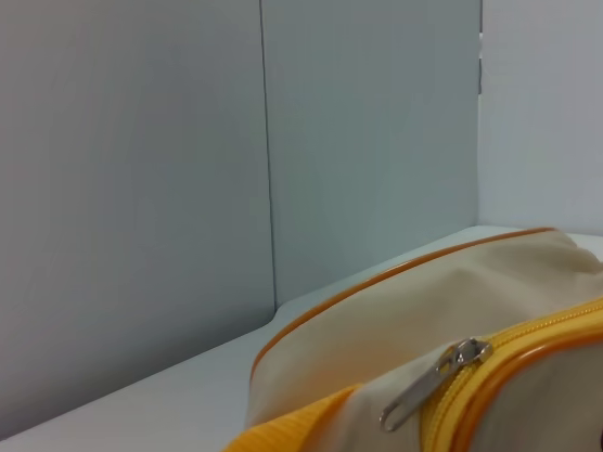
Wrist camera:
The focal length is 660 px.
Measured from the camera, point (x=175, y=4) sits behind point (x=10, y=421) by sixty-three millimetres.
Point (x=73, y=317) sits four hundred forty-four millimetres from the camera.
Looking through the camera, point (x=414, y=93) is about seven hundred sixty-four millimetres away.
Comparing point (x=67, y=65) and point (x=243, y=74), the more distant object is point (x=243, y=74).
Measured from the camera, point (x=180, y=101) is four hundred ninety-five millimetres away.
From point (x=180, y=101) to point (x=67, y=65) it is ninety-six millimetres.
